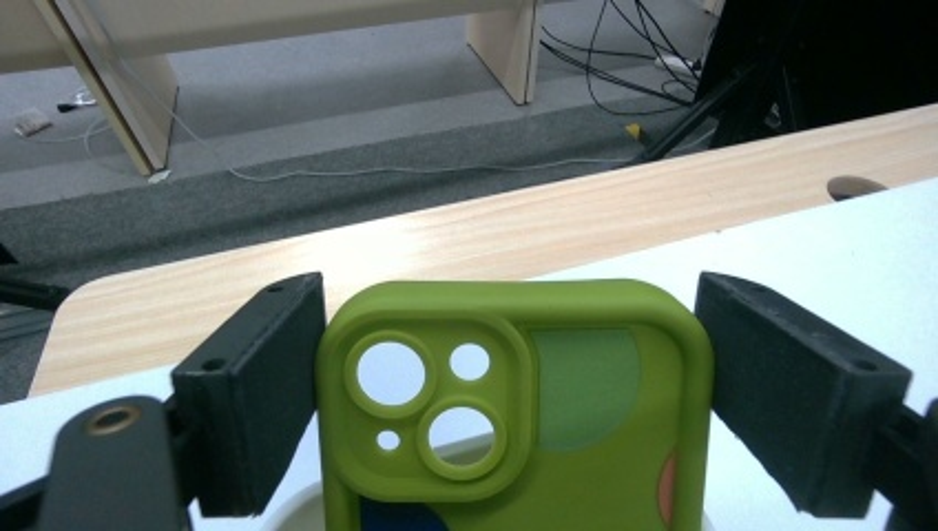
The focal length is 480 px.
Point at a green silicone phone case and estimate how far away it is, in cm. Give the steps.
Location: (587, 381)
Edge pixels: (319, 405), (709, 405)
Size in pixels = 709 - 319 = 390 px
Real size ≈ 7.2 cm
Distance = focal length × real size / size in pixels = 480 × 7.2 / 390 = 8.9 cm
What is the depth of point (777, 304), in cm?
8.4
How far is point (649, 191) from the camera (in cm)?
35.9
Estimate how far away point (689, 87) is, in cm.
164.7
